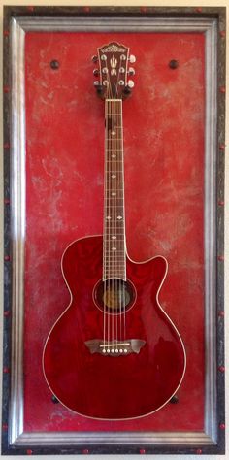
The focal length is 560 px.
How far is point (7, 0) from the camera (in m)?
1.618
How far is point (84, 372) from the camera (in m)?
1.470
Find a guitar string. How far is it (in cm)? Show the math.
Location: (110, 214)
Endpoints: (108, 75), (108, 348)
Size in the image = 348 - 75 = 273 px
Real size ≈ 72.5 cm
Depth = focal length * real size / size in the image = 560 * 72.5 / 273 = 148.7 cm
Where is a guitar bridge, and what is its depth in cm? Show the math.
Location: (114, 346)
Endpoints: (87, 347), (144, 345)
Size in the image = sqrt((144 - 87)^2 + (347 - 345)^2) = 57 px
Real size ≈ 14.8 cm
Depth = focal length * real size / size in the image = 560 * 14.8 / 57 = 145.4 cm
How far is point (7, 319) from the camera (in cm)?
156.7
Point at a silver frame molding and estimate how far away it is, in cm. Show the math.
Location: (20, 222)
Endpoints: (108, 18), (111, 443)
Size in the image = sqrt((111 - 108)^2 + (443 - 18)^2) = 425 px
Real size ≈ 120.3 cm
Depth = focal length * real size / size in the image = 560 * 120.3 / 425 = 158.5 cm
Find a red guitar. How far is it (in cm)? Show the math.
Location: (113, 296)
Endpoints: (113, 43), (113, 418)
Size in the image = 418 - 43 = 375 px
Real size ≈ 99.3 cm
Depth = focal length * real size / size in the image = 560 * 99.3 / 375 = 148.3 cm
